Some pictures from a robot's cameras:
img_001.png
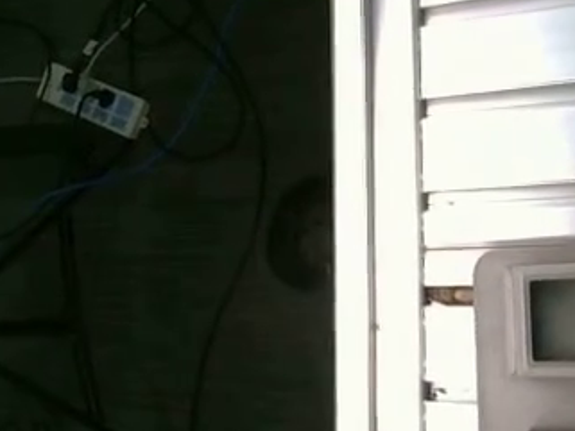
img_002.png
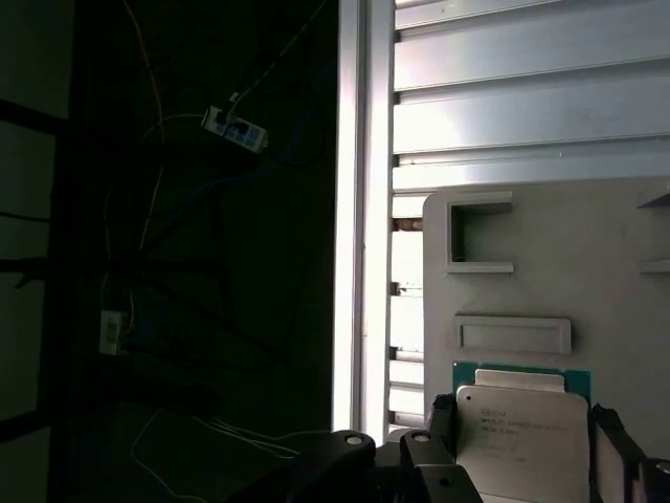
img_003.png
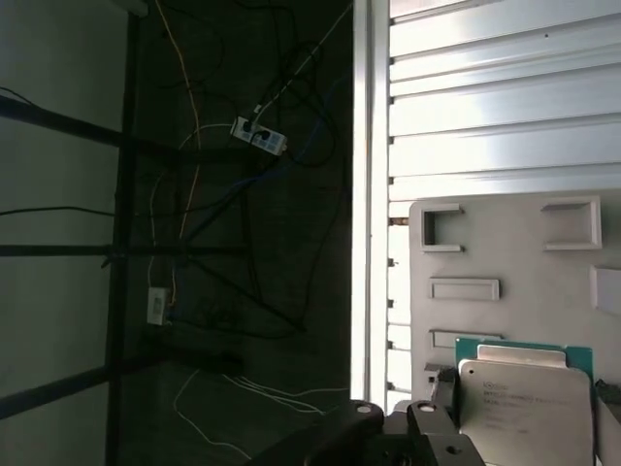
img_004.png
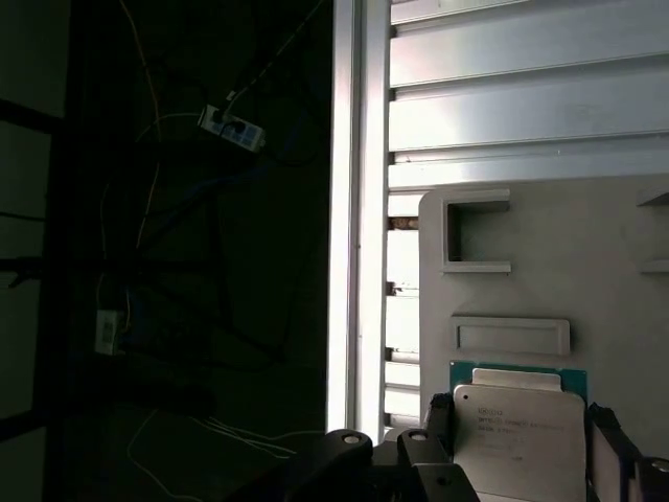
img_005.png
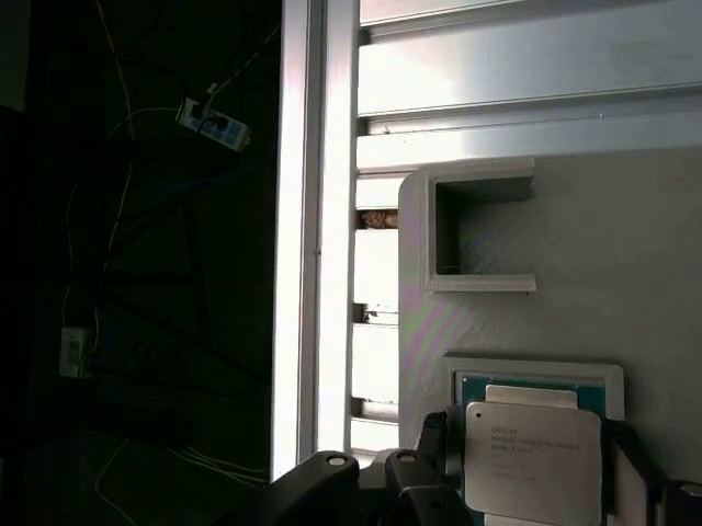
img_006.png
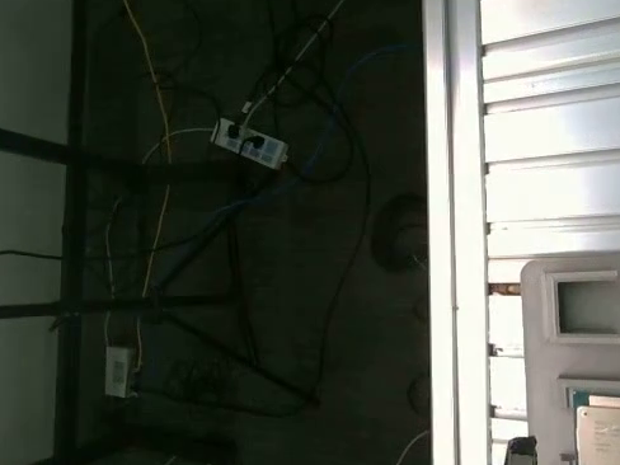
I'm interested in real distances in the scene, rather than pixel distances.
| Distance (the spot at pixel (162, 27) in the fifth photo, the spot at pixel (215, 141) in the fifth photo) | 0.34 m |
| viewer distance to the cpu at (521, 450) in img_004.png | 0.13 m |
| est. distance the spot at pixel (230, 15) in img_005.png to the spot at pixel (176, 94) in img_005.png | 0.22 m |
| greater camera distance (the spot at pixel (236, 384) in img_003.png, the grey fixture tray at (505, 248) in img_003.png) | the spot at pixel (236, 384) in img_003.png |
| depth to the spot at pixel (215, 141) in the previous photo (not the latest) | 0.99 m |
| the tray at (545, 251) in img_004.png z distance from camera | 0.17 m |
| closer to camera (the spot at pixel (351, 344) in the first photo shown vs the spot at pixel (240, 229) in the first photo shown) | the spot at pixel (351, 344) in the first photo shown |
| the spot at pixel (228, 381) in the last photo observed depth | 1.18 m |
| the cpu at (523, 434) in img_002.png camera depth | 0.13 m |
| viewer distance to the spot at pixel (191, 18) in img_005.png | 1.01 m |
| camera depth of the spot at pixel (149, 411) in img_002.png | 1.29 m |
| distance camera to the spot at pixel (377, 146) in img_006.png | 1.10 m |
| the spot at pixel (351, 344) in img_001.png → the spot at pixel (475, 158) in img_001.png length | 0.09 m |
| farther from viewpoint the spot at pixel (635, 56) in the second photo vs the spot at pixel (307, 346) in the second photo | the spot at pixel (307, 346) in the second photo |
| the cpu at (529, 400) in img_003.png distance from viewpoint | 0.12 m |
